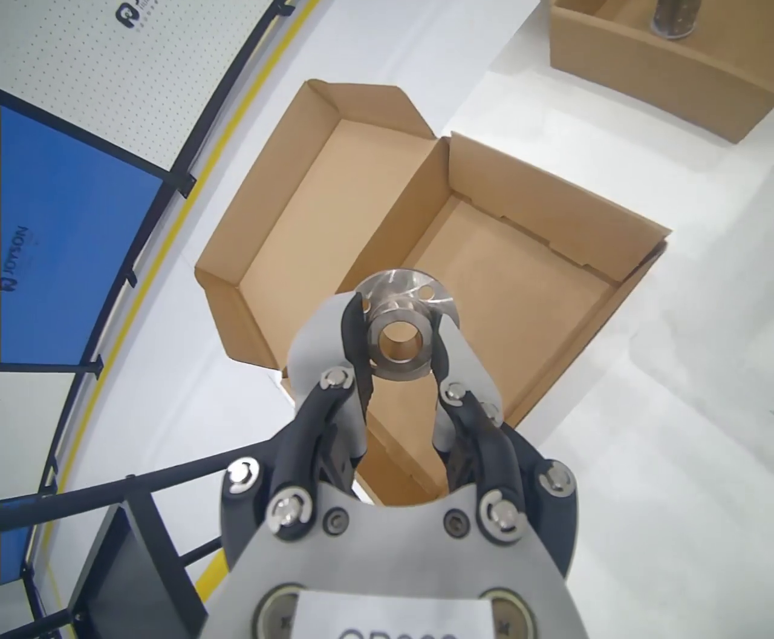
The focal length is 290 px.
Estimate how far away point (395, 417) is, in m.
0.322
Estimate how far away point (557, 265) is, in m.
0.274
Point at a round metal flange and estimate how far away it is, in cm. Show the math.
Pixel: (396, 296)
Edges: (399, 269), (422, 376)
Apparent span = sqrt((422 - 399)^2 + (376 - 269)^2) = 109 px
True span: about 5.0 cm
Depth = focal length * true span / apparent span = 290 * 5.0 / 109 = 13.3 cm
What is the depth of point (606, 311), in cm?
22.4
